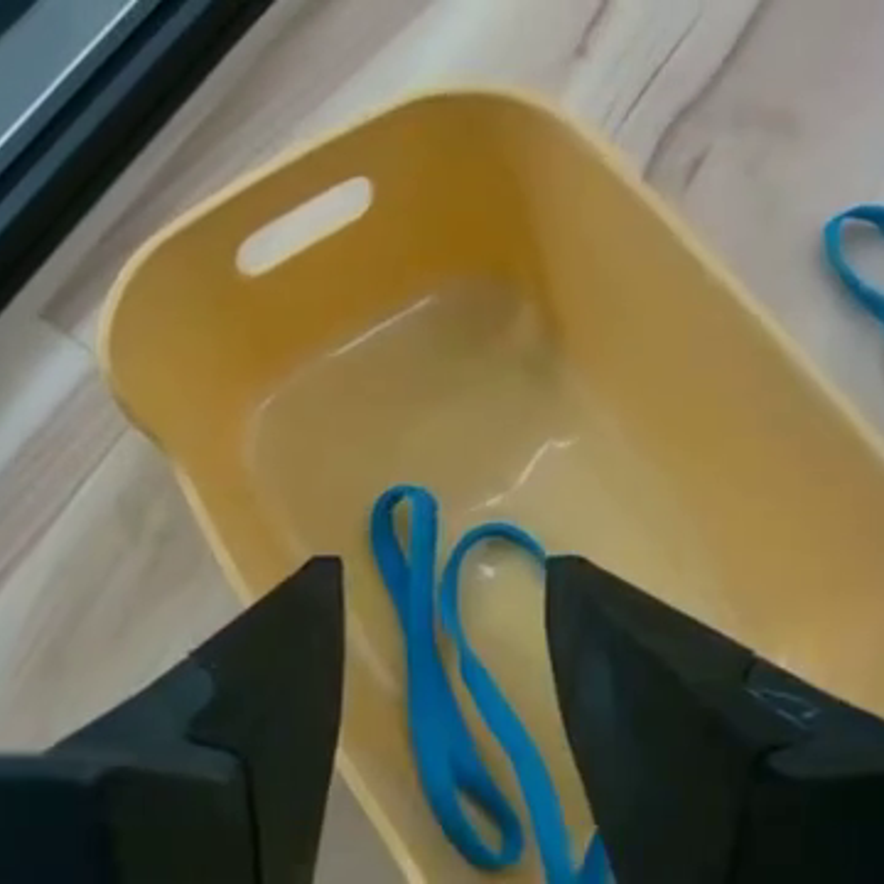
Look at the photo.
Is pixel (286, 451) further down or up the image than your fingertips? up
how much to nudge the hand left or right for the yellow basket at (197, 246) 4.5 centimetres left
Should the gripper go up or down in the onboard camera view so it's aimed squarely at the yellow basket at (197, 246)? up
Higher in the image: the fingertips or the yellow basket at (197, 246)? the yellow basket at (197, 246)
